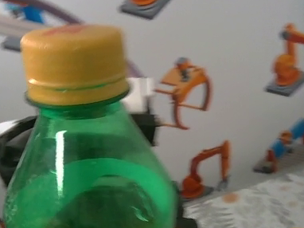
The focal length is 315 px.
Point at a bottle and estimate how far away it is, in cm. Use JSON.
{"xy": [90, 211], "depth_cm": 8.9}
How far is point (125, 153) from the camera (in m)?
0.10
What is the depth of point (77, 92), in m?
0.09
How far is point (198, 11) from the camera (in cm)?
70.1
